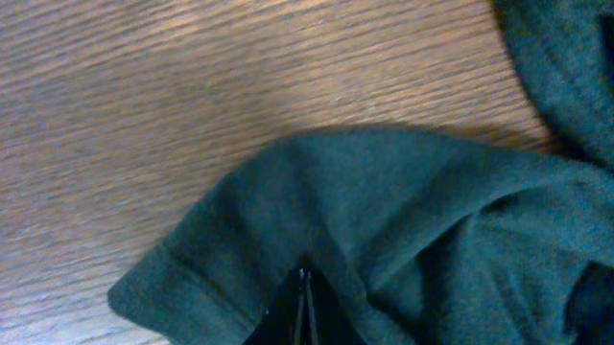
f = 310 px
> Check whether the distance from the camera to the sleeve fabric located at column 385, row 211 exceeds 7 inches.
No.
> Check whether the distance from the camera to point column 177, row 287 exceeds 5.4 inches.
No.
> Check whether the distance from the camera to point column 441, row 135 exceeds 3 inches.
Yes.
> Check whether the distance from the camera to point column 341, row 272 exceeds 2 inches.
Yes.
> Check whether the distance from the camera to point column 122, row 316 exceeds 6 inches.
No.
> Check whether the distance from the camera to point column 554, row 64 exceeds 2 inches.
Yes.
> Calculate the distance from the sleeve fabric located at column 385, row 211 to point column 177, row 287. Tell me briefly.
Roughly 2.7 inches in a straight line.
